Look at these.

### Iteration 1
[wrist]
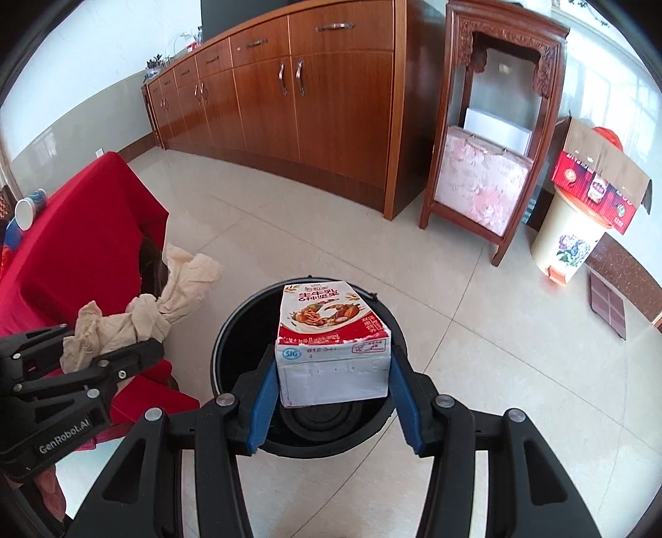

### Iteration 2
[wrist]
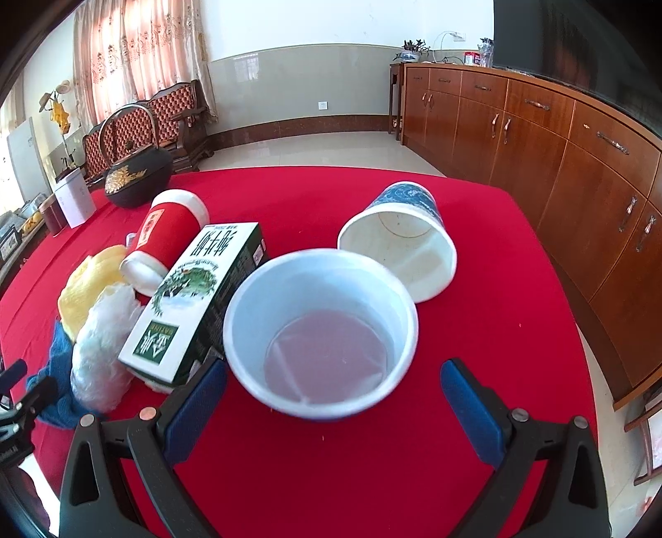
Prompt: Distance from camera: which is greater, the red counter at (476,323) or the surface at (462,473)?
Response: red counter at (476,323)

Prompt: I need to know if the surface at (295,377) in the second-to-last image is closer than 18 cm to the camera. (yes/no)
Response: Yes.

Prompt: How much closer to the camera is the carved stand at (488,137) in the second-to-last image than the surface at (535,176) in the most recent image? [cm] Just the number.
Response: 12.2

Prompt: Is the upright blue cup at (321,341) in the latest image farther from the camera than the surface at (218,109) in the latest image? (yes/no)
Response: No.

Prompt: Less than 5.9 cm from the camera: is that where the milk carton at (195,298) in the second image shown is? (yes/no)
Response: No.

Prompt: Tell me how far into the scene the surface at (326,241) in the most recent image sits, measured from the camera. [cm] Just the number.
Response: 22.3

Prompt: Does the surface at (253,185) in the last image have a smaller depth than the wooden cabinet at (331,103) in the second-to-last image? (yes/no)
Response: Yes.

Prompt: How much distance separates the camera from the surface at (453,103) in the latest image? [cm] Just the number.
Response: 108.3

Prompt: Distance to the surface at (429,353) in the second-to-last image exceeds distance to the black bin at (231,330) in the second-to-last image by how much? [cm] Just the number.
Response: 22.0

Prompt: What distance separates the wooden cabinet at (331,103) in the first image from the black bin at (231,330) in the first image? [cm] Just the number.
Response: 73.7

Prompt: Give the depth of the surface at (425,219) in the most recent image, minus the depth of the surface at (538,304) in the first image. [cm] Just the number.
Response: -47.4

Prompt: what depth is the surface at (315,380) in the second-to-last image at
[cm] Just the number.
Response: 10.5

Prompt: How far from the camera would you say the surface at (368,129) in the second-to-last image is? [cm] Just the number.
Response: 66.2

